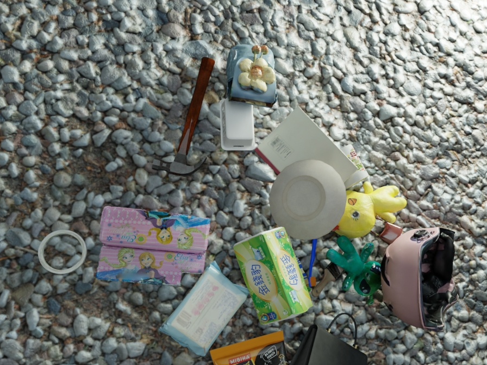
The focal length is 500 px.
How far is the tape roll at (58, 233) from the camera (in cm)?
105.0
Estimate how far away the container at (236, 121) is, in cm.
118.5
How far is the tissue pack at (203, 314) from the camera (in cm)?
107.4
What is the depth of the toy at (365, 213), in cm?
118.6
